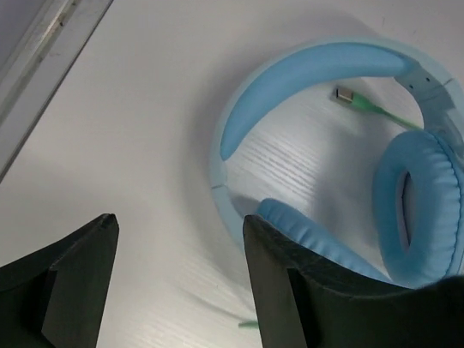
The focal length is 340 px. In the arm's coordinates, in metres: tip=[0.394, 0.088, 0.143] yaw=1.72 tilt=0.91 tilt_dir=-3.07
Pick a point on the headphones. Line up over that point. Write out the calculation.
Headphones: pixel (428, 155)
Spot straight below the gripper: (170, 206)
Gap right in the picture ≈ 0.165 m
Gap up in the picture ≈ 0.033 m
Picture right, in the arm's axes = (cos(yaw), sin(yaw)) = (cos(1.72), sin(1.72)) = (-0.149, 0.989)
Picture up, in the arm's axes = (-sin(yaw), cos(yaw)) = (-0.989, -0.149)
Move = gap right · picture right + gap up · picture up = 0.165 · (-0.149, 0.989) + 0.033 · (-0.989, -0.149) = (-0.057, 0.158) m
Goal = tip + move = (0.394, 0.088) + (-0.057, 0.158) = (0.337, 0.246) m
Distance to move = √((-0.057)² + 0.158²) = 0.168 m
Already lined up (within 0.02 m)? 0.168 ≥ 0.02, so no
